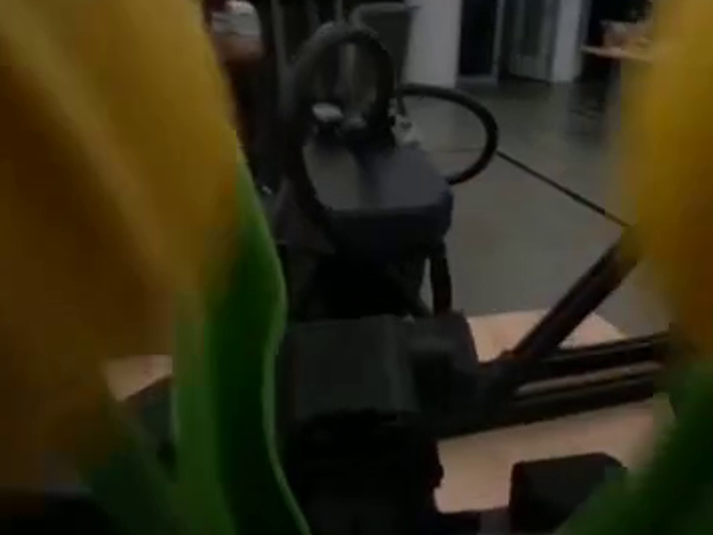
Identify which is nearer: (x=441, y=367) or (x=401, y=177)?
(x=441, y=367)

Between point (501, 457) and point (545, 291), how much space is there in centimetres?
226.0

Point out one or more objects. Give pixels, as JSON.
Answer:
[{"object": "buds", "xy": [119, 135]}]

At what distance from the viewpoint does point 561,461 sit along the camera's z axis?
0.221 metres

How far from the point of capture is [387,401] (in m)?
0.189

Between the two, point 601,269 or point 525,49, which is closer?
point 601,269

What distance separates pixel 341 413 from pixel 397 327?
3.2 centimetres

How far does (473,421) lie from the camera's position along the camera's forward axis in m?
0.523

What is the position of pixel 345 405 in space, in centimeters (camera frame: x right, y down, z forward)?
(-0.3, 3.9, 18.9)

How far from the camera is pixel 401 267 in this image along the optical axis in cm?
24.5

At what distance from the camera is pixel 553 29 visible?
5290 mm

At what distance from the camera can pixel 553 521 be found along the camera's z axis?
21.3cm

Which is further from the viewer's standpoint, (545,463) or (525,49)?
(525,49)

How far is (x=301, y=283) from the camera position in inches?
9.92

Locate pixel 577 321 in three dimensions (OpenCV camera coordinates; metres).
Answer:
(0.178, 0.044, 0.506)

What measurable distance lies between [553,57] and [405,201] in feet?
18.652

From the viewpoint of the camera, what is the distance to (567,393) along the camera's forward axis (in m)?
0.546

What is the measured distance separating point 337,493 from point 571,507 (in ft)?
0.253
